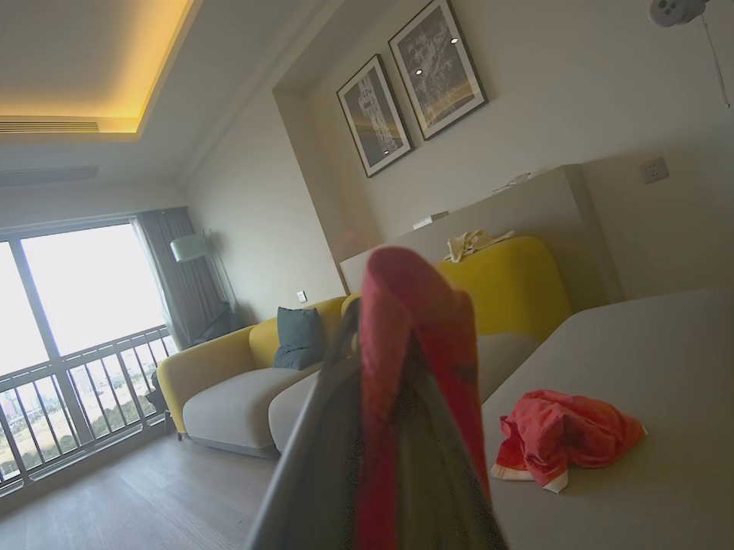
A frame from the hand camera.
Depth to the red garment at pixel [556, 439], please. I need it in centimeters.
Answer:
It's roughly 51 cm from the lens.
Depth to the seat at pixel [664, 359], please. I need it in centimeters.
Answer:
It's roughly 71 cm from the lens.
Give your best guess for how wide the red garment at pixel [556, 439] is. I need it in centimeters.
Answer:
13 cm or so.
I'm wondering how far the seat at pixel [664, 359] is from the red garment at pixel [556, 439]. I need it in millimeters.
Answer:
roughly 366 mm
